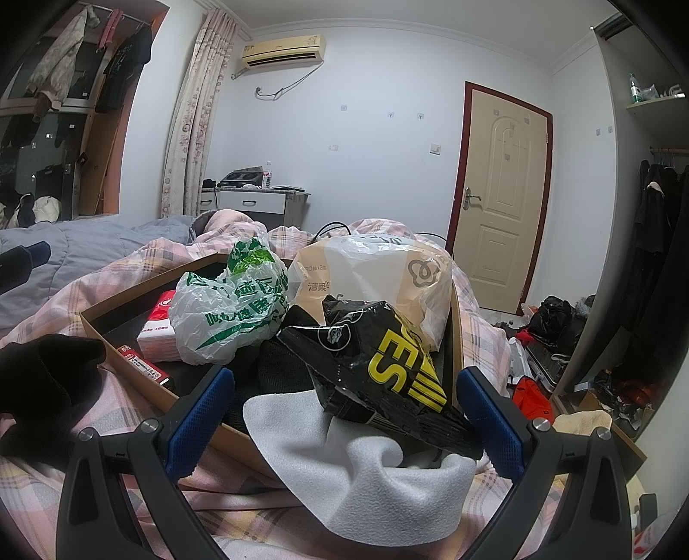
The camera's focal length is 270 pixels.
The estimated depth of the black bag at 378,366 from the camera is 9.1 centimetres.
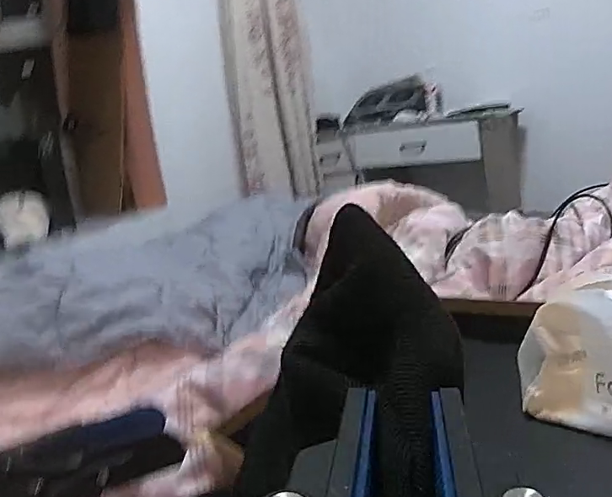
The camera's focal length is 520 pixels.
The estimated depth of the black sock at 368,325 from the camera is 14.6 centimetres.
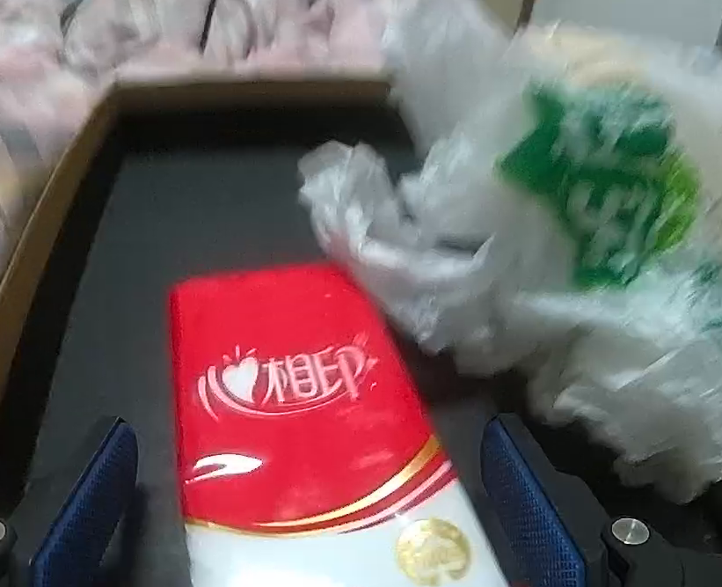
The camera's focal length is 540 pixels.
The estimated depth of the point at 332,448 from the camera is 9.9 centimetres.
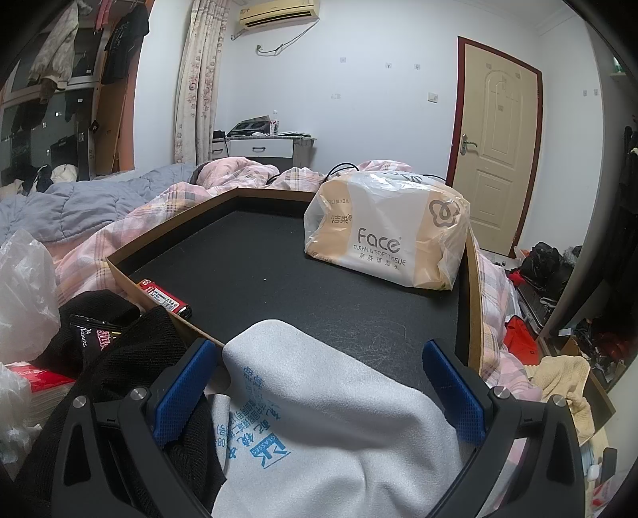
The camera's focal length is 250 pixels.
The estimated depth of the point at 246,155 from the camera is 178.9 centimetres.
